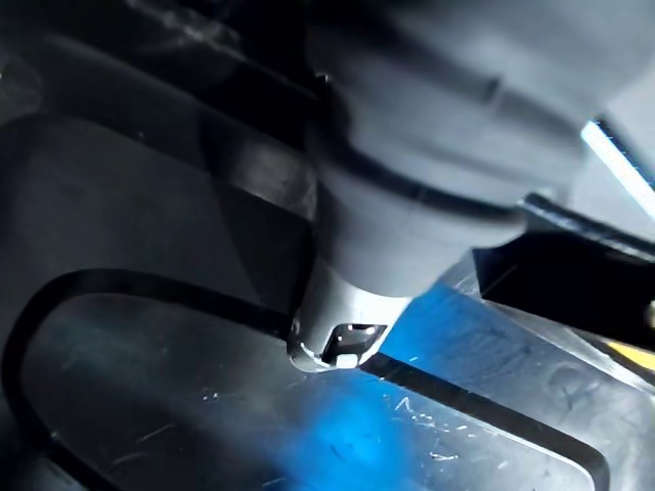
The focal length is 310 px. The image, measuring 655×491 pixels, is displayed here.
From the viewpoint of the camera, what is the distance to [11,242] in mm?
137

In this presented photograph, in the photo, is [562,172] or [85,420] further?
[85,420]

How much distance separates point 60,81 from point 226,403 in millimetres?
172

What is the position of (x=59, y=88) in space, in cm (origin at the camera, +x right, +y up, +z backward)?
(-11.9, 7.1, -13.1)

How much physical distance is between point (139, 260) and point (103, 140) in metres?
0.055

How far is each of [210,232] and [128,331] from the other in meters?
0.067

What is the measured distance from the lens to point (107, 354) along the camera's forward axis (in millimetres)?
158

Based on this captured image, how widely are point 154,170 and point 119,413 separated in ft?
0.446

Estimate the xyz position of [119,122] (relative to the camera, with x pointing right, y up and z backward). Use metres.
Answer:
(-0.095, 0.057, -0.135)

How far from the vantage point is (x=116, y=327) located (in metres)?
0.154

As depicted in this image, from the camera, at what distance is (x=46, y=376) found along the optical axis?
0.517 ft

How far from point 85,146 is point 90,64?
3.7 centimetres

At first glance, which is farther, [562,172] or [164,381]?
[164,381]

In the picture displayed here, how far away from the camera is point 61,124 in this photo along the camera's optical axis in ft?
0.447

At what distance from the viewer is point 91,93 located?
0.434 ft

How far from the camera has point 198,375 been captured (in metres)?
0.161

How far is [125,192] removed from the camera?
142 millimetres

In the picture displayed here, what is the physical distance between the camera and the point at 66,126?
0.136 m

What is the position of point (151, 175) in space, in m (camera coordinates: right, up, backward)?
(-0.084, 0.035, -0.140)
